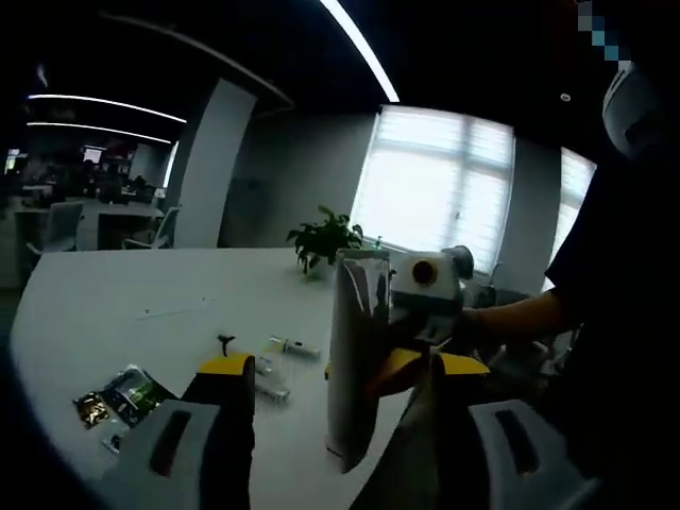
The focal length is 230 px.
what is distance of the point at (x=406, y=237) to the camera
The depth is 2.48 m.
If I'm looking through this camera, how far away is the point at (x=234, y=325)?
Approximately 0.52 m.
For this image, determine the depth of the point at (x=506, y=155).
It's 1.89 m away.
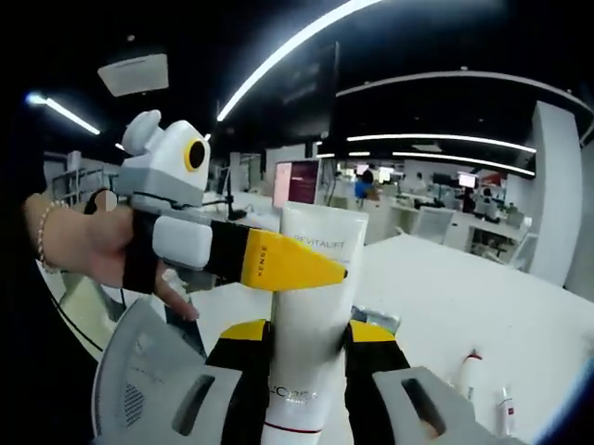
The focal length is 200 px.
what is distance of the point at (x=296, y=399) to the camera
The depth is 0.09 m.
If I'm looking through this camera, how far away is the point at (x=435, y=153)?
Approximately 4.83 m.
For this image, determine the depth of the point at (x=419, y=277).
It's 0.61 m away.
